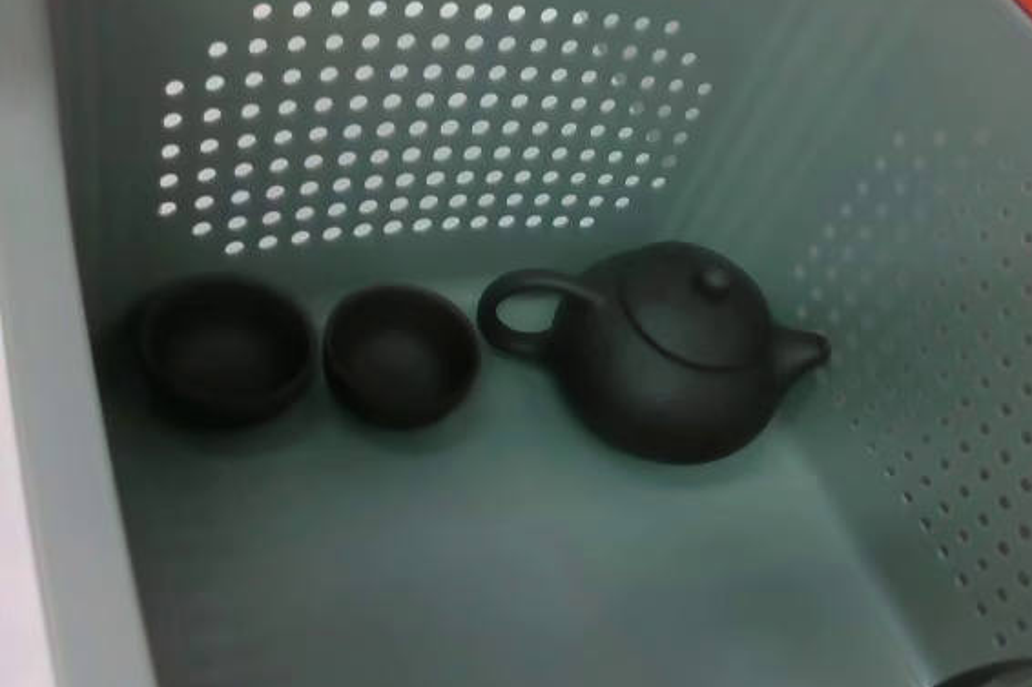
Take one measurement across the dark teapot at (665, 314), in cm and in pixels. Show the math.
Physical size ≈ 7.4 cm
Edge pixels: (578, 416), (717, 254)
Size in the image = √((717 − 578)² + (416 − 254)²) = 213 px
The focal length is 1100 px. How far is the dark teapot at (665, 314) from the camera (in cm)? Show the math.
Distance from the camera = focal length × physical size / size in the image = 1100 × 7.4 / 213 = 38.2 cm
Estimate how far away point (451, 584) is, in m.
0.329
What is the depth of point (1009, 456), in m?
0.337
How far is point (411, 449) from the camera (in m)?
0.351
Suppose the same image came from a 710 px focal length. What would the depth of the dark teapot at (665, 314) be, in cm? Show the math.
Distance from the camera = focal length × physical size / size in the image = 710 × 7.4 / 213 = 24.7 cm
